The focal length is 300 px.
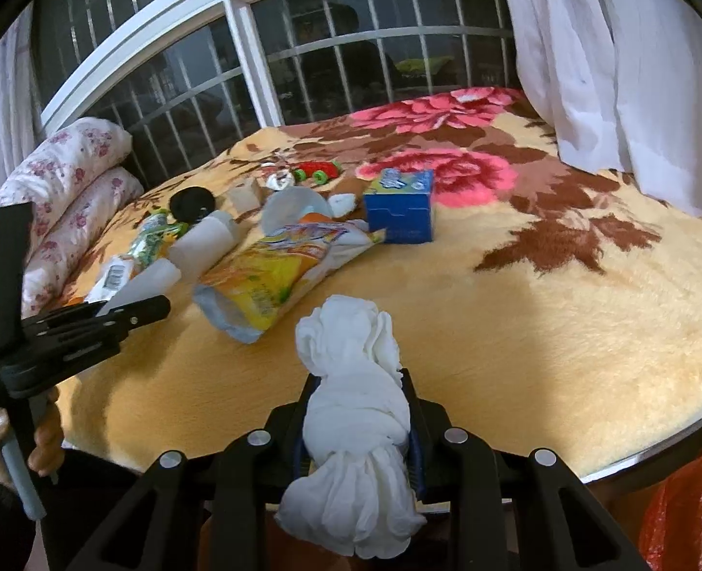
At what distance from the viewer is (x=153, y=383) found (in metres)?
0.160

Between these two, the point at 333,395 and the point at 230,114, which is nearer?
the point at 333,395

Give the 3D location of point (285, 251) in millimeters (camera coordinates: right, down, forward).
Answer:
(-39, -20, 175)

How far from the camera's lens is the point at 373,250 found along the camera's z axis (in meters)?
0.245

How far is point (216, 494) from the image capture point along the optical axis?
1.99 inches

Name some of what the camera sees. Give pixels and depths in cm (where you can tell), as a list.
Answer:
- white curtain (623, 69)
- orange plastic bag (686, 521)
- blue box (399, 205): 22.7 cm
- barred window (307, 69)
- crumpled white tissue wad (351, 409): 7.7 cm
- yellow snack bag (278, 273): 16.1 cm

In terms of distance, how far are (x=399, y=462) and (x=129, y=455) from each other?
186 mm

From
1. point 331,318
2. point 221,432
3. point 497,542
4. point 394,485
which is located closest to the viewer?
point 497,542

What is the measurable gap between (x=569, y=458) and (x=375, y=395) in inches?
3.79

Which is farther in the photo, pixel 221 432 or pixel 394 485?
pixel 221 432

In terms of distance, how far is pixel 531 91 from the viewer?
368 mm

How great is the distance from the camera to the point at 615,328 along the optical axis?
113 millimetres

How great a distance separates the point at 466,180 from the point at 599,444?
0.308 metres

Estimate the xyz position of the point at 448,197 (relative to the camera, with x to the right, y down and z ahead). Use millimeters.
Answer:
(105, -96, 302)

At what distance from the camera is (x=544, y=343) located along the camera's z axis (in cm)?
12.2

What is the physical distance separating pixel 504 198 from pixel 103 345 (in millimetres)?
371

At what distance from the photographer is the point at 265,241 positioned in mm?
190

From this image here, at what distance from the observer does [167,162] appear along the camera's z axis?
32.26 inches
